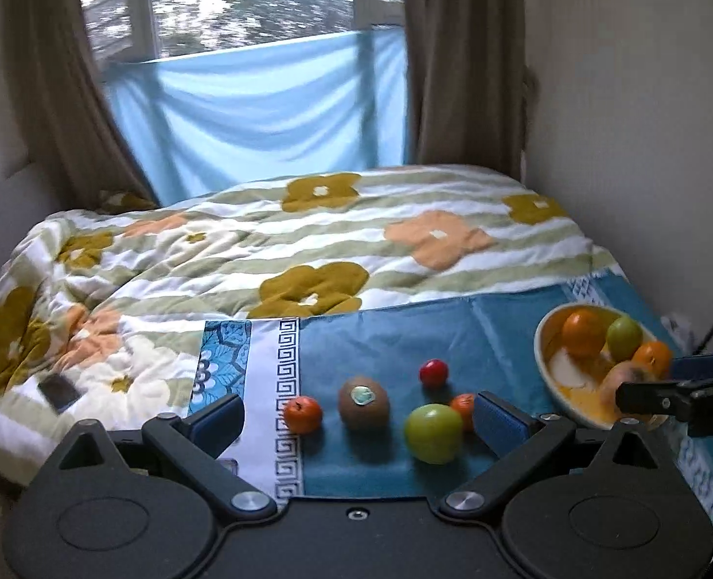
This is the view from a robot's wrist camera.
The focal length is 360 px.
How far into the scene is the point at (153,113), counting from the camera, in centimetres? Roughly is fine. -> 130 cm.
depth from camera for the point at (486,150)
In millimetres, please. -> 1505 mm.
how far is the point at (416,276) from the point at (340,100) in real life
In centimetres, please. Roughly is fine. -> 103 cm.
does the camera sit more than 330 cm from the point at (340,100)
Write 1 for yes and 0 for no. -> 0
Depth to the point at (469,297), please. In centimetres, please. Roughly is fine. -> 49 cm.
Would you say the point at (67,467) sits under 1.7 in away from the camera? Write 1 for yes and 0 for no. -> 0
